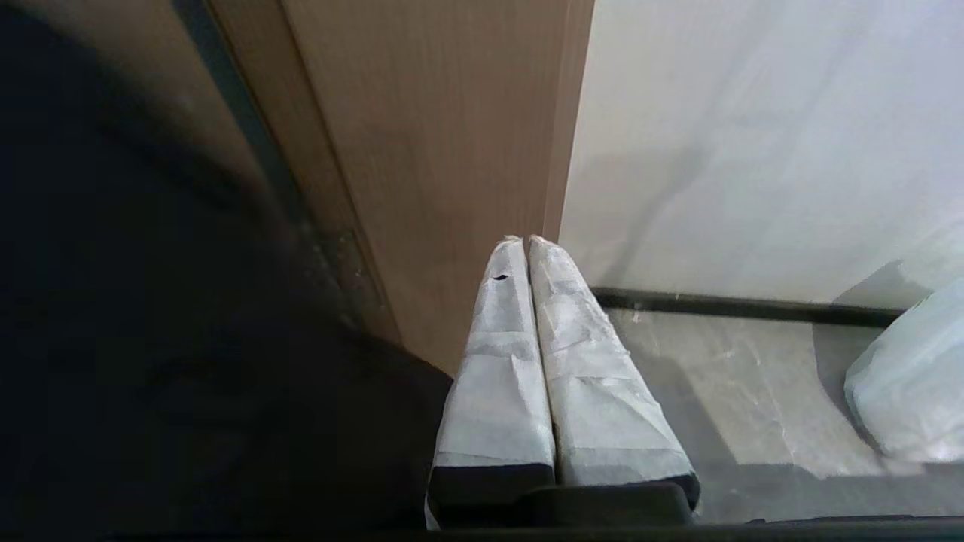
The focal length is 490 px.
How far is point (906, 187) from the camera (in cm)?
58.1
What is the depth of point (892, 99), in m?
0.489
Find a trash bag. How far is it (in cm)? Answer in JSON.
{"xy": [911, 384], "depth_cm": 63.9}
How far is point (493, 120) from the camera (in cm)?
35.3
